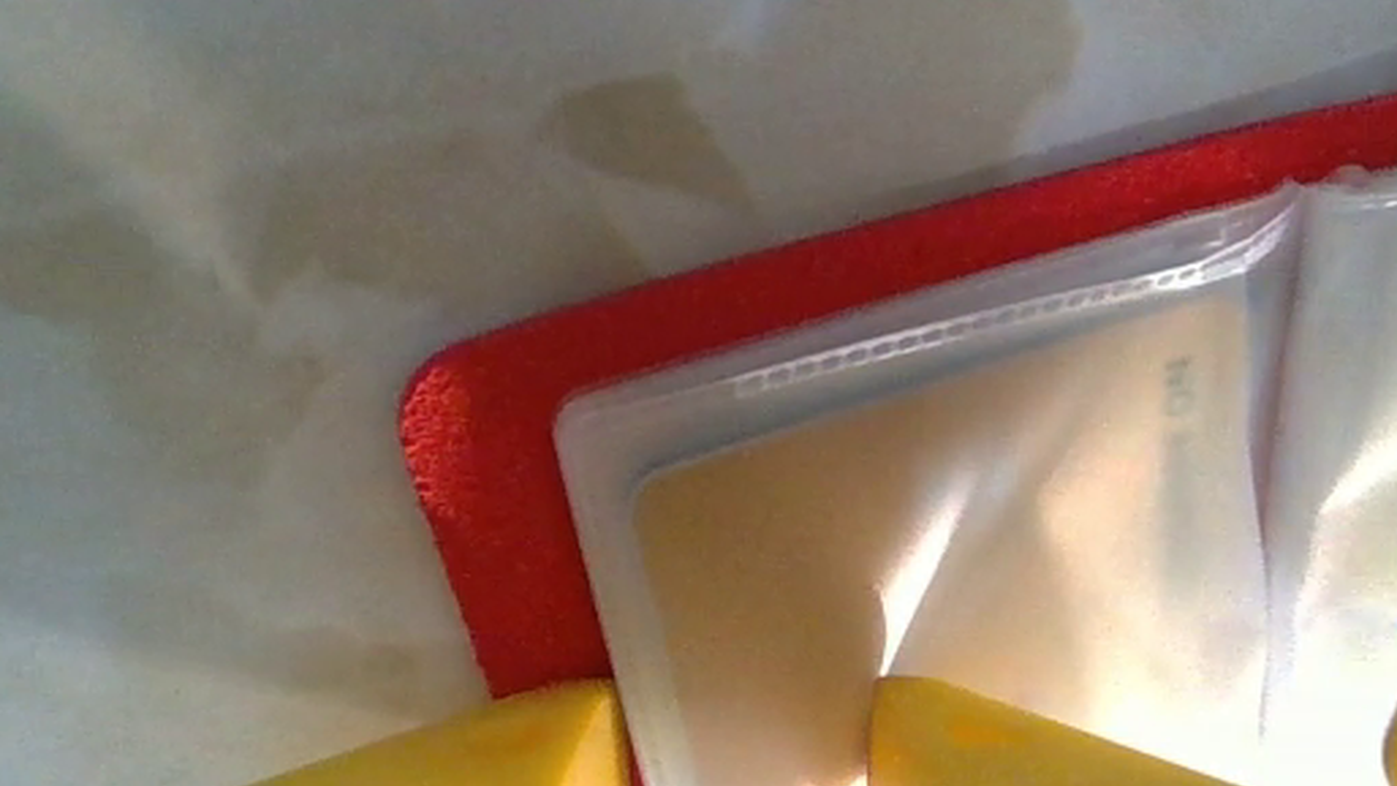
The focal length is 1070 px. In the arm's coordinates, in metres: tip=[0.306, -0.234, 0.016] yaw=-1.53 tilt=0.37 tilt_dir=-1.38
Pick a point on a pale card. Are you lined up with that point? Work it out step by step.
Pale card: at (781, 575)
Going straight down, the gripper lands at: (744, 728)
Error right in the picture ≈ 0.003 m
Error up in the picture ≈ 0.017 m
Picture right, in the arm's axes = (cos(yaw), sin(yaw)) = (cos(-1.53), sin(-1.53)) = (0.041, -0.999)
Picture up, in the arm's axes = (-sin(yaw), cos(yaw)) = (0.999, 0.041)
Move = error right × picture right + error up × picture up = 0.003 × (0.041, -0.999) + 0.017 × (0.999, 0.041) = (0.017, -0.002) m
Target = tip + move = (0.306, -0.234) + (0.017, -0.002) = (0.323, -0.236) m
Distance to move = √(0.017² + (-0.002)²) = 0.017 m
Lined up (within 0.02 m)? 0.017 < 0.02, so yes
